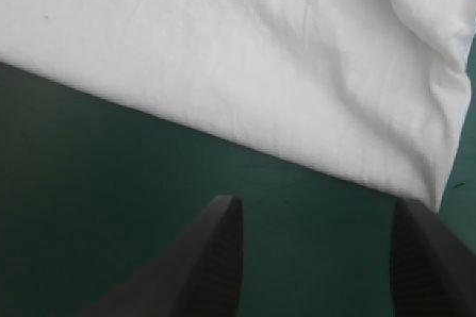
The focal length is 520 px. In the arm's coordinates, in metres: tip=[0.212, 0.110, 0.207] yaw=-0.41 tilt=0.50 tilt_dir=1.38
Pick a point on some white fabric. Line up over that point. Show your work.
White fabric: at (286, 10)
Spot straight below the gripper: (341, 198)
Offset right in the image ≈ -0.027 m
Offset up in the image ≈ 0.087 m
Image right, in the arm's axes = (cos(yaw), sin(yaw)) = (cos(-0.41), sin(-0.41)) = (0.917, -0.399)
Image up, in the arm's axes = (-sin(yaw), cos(yaw)) = (0.399, 0.917)
Move = offset right * image right + offset up * image up = -0.027 * (0.917, -0.399) + 0.087 * (0.399, 0.917) = (0.010, 0.091) m
Target = tip + move = (0.212, 0.110) + (0.010, 0.091) = (0.222, 0.201) m
Distance to move = sqrt(0.010^2 + 0.091^2) = 0.092 m
Lined up to begin with (within 0.02 m)? 0.092 >= 0.02, so no
